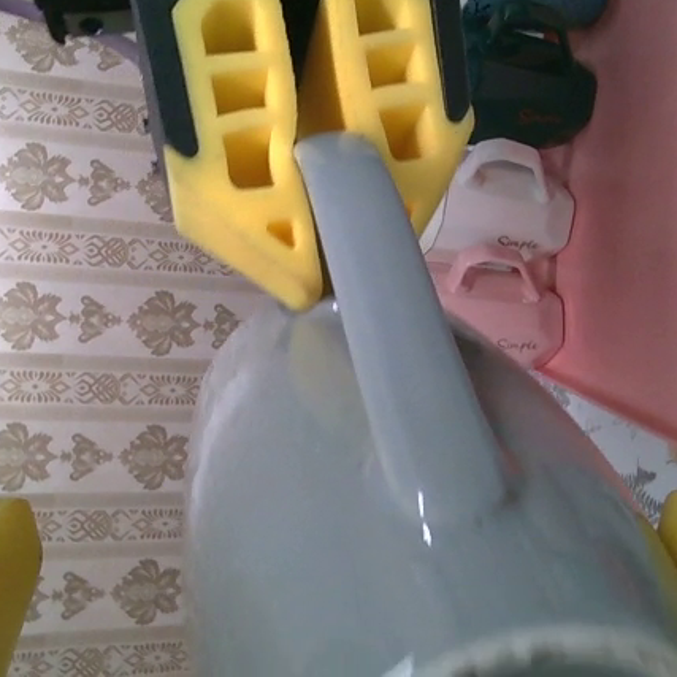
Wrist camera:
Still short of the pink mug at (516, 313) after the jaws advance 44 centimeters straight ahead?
Nope
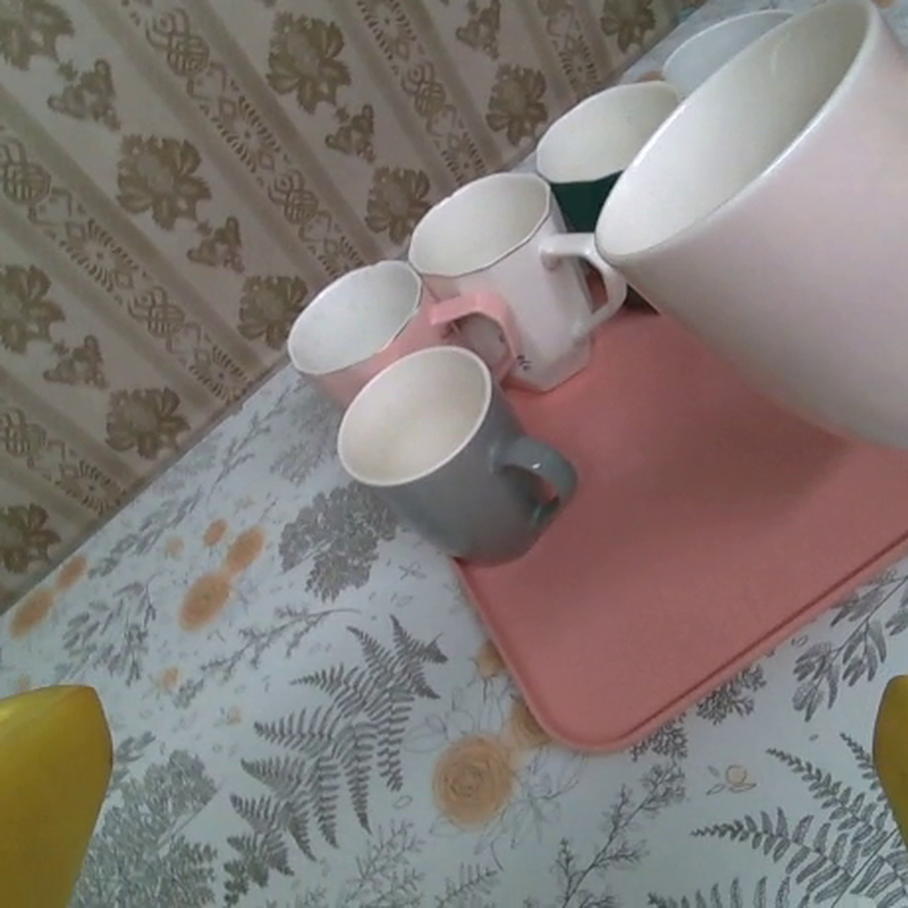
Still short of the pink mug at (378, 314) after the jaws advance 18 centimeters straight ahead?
Yep
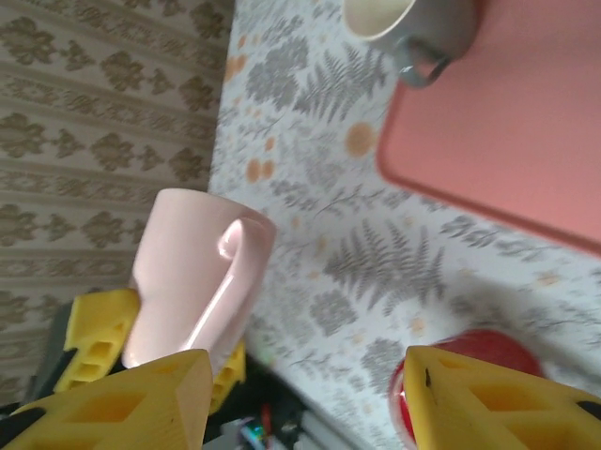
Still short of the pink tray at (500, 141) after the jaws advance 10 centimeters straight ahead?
Yep
